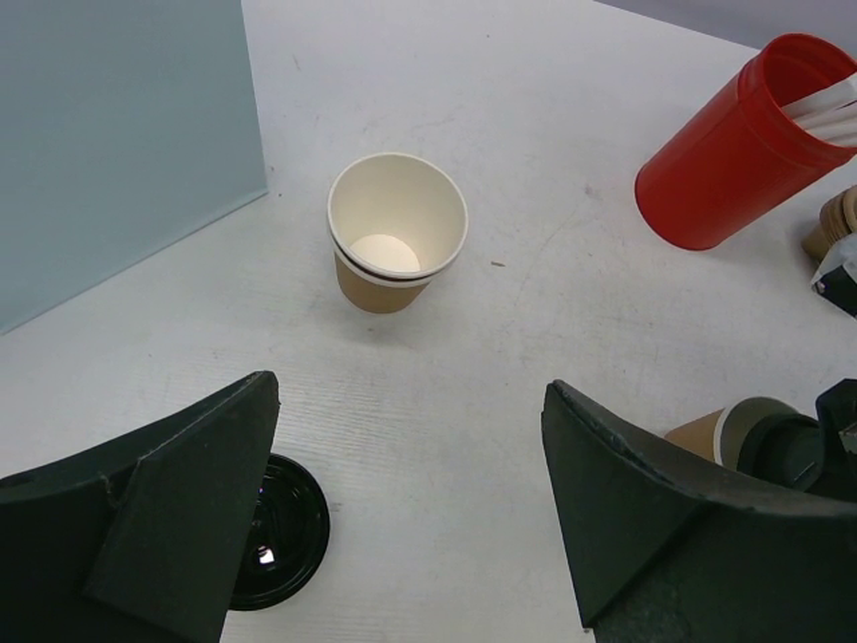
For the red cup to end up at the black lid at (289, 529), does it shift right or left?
left
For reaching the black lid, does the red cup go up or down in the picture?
down
